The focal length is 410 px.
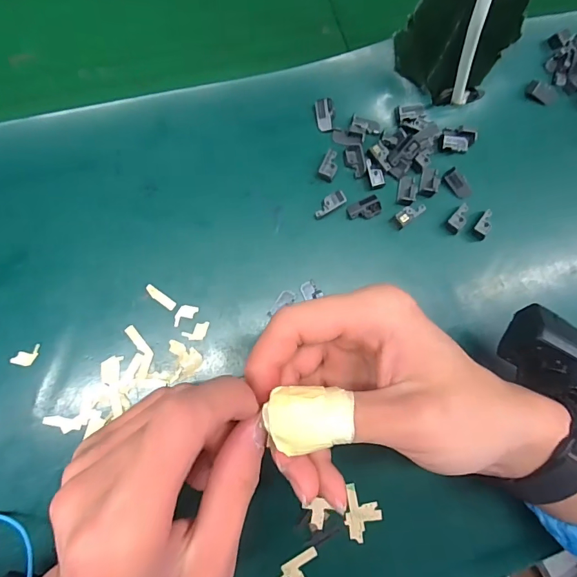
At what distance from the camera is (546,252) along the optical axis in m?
0.287

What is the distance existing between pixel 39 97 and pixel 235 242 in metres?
0.190

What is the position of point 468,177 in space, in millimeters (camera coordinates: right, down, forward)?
(129, -80, 292)

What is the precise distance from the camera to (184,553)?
0.490 feet

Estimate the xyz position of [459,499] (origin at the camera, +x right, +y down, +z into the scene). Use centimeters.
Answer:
(10.4, 12.8, 24.8)

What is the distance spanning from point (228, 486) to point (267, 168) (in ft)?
0.664

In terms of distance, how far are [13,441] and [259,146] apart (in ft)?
0.787

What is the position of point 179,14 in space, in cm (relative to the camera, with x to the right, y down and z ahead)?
(-8.6, -21.6, 32.0)

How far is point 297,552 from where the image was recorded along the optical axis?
9.40 inches

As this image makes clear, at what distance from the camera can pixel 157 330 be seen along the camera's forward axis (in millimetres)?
256

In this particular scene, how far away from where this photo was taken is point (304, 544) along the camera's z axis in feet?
0.787

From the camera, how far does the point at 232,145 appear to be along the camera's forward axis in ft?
0.923

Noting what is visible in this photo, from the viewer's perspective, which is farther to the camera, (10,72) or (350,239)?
(10,72)

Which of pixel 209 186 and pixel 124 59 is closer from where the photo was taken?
pixel 209 186

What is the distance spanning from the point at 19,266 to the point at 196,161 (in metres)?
0.131

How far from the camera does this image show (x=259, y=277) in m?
0.268

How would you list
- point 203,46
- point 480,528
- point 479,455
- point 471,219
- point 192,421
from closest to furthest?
point 192,421 → point 479,455 → point 480,528 → point 471,219 → point 203,46

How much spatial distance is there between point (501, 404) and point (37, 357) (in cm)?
25.7

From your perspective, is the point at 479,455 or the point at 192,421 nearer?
the point at 192,421

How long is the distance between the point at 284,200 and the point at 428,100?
128mm

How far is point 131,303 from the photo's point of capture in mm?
257

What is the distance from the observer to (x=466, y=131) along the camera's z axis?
290 mm

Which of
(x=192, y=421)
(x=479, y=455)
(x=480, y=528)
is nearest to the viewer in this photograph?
(x=192, y=421)
